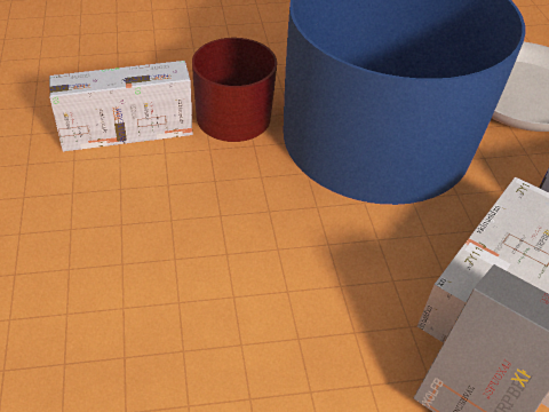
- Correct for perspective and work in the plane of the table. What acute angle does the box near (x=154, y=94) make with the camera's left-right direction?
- 14°
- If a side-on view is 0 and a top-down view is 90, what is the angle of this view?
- 47°
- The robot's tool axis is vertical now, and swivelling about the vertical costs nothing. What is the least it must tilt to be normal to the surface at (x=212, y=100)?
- 88°
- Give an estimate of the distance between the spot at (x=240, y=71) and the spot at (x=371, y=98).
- 0.15 meters
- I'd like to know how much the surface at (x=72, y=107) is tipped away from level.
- 90°
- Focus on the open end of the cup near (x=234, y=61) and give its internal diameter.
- 0.06 meters
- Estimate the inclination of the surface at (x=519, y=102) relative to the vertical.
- 90°
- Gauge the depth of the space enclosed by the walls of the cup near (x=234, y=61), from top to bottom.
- 0.05 meters
